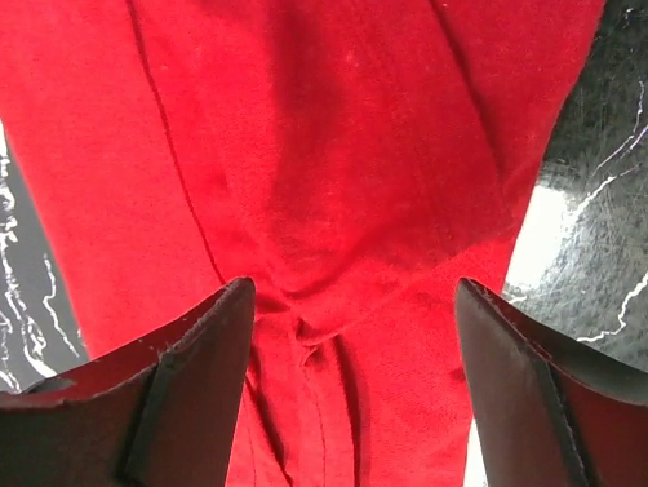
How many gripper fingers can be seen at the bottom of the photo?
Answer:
There are two gripper fingers in view.
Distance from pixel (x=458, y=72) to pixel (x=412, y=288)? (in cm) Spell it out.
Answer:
Eight centimetres.
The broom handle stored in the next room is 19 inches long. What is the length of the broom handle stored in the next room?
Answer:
The broom handle is 19 inches long.
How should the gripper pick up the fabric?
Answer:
Pinch a raised fold gently between the fingers and lift slowly so that it doesn't slip or snag.
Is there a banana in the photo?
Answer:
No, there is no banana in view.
